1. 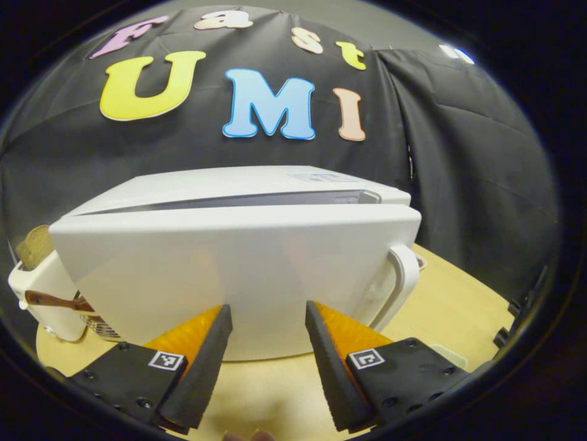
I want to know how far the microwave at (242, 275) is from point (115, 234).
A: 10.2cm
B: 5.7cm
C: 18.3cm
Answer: A
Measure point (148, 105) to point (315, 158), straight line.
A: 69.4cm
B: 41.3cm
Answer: A
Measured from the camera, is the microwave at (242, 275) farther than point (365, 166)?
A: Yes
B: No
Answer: B
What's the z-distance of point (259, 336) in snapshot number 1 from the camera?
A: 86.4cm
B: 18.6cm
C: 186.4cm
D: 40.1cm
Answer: B
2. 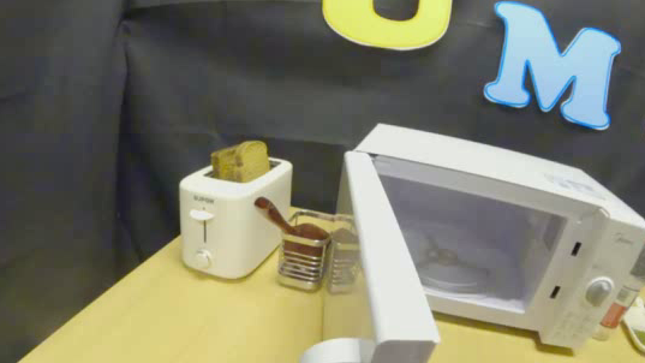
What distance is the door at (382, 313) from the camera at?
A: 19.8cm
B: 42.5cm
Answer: A
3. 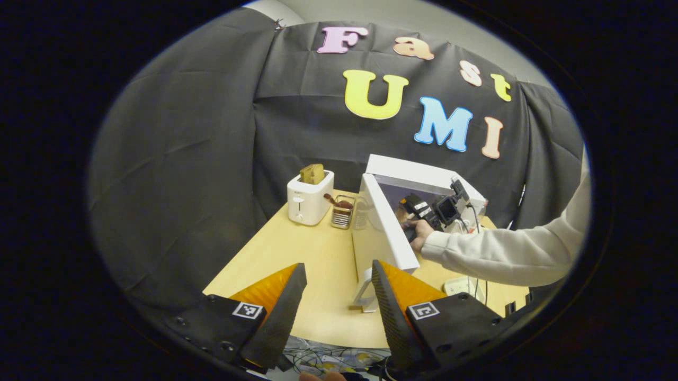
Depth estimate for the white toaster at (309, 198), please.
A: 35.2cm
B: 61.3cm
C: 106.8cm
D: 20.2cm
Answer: B
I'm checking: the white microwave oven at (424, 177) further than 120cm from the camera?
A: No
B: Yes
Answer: A
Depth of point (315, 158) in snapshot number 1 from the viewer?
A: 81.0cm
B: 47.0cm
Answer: A
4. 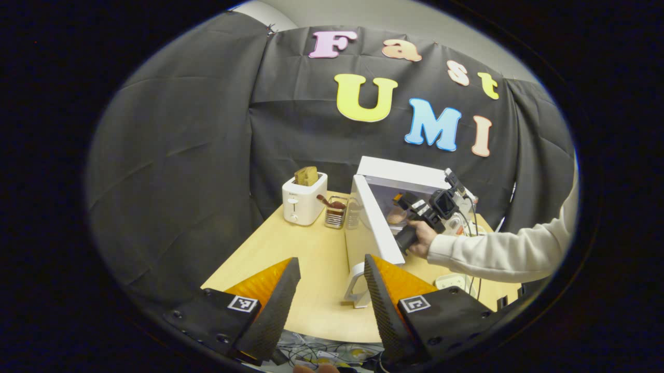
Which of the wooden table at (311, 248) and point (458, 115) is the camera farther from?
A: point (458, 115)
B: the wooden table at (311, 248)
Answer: A
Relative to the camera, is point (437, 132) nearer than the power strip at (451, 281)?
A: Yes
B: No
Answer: B
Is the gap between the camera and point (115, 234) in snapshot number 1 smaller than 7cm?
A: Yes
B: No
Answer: B
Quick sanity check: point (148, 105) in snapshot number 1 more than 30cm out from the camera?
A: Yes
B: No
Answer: A
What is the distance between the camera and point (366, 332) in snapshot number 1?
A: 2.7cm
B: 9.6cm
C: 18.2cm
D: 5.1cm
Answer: B
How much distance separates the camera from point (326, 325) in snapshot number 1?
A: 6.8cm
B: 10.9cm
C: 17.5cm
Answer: B
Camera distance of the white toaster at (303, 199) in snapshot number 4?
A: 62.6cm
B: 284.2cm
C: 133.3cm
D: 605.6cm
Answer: A
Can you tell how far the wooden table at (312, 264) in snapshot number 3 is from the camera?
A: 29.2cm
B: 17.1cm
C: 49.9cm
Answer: C
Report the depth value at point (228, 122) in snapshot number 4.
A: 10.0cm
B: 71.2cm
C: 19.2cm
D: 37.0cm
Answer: B
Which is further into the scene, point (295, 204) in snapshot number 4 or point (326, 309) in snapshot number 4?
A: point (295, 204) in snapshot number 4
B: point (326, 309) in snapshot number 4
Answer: A
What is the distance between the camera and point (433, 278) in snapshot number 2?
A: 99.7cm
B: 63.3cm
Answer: B
